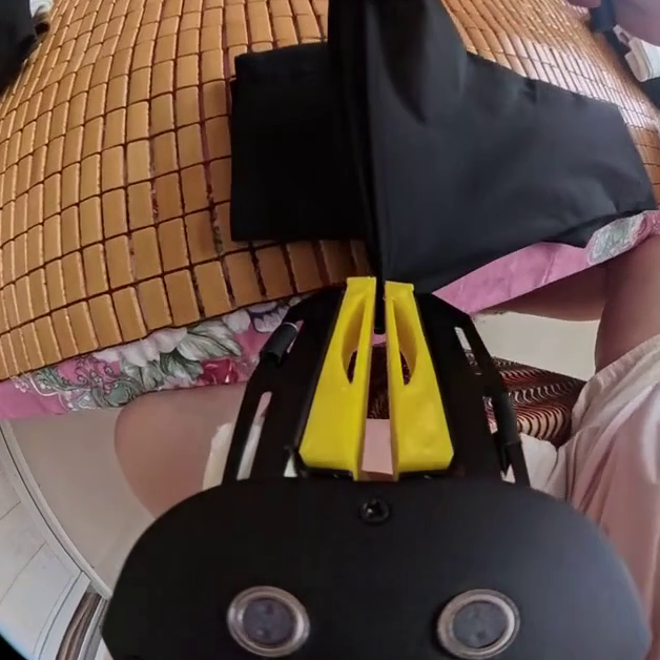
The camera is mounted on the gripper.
<question>Which lies at a shorter distance from the camera: the spot at pixel (306, 32) or the spot at pixel (421, 403)?
Options: the spot at pixel (421, 403) | the spot at pixel (306, 32)</question>
<answer>the spot at pixel (421, 403)</answer>
<question>Quick check: how far is the spot at pixel (280, 303) from the spot at pixel (421, 403)?
Options: 33 cm | 17 cm | 62 cm</question>
<answer>17 cm</answer>
<question>Which is the far one, the spot at pixel (280, 303) or the spot at pixel (325, 208)?
Options: the spot at pixel (280, 303) | the spot at pixel (325, 208)</question>
<answer>the spot at pixel (280, 303)</answer>
<question>What's the distance between the spot at pixel (229, 181) and the spot at pixel (306, 32)?
Options: 33 cm | 111 cm | 61 cm | 18 cm</question>
<answer>18 cm</answer>
<question>How far is the spot at pixel (203, 253) from me, looking through this camera?
Options: 38 cm | 12 cm | 21 cm | 7 cm</question>
<answer>21 cm</answer>
